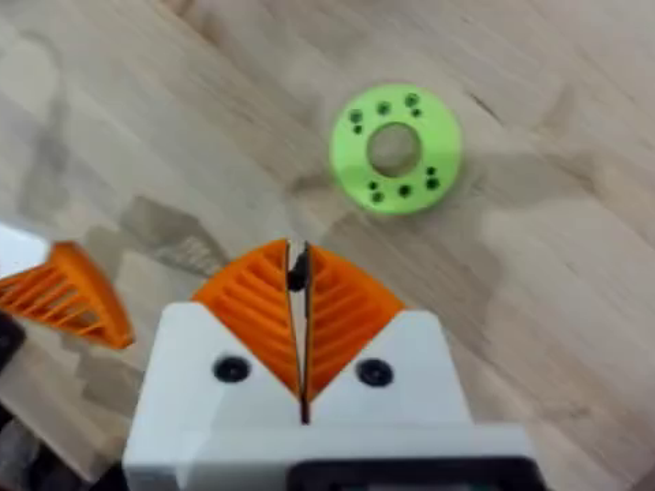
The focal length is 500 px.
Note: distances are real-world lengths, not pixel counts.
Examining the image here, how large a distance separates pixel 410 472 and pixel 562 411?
338 mm

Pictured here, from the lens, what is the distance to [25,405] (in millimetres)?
421

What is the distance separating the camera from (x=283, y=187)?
374 mm

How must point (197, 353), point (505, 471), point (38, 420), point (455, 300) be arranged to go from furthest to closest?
point (38, 420) > point (455, 300) > point (197, 353) > point (505, 471)

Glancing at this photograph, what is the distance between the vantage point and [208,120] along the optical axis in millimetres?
371

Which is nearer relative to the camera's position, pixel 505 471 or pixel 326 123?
pixel 505 471

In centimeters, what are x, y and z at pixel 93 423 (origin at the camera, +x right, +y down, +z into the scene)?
(-20.1, 15.3, 41.7)

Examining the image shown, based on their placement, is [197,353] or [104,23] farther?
[104,23]

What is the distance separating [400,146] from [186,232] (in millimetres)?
175

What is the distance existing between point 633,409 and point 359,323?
329 mm

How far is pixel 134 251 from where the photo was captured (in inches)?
15.40

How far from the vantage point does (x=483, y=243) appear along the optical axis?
0.37 meters

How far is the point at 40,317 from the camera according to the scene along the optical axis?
0.737ft

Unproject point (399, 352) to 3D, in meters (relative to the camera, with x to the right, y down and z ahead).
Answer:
(0.018, 0.027, 0.126)

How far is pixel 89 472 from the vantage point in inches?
16.72

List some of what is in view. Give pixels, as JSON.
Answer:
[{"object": "lime-green ring-shaped disc", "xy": [396, 150]}, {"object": "screw", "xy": [295, 273]}]

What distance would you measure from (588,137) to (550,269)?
0.309 feet

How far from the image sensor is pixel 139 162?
38.0 centimetres
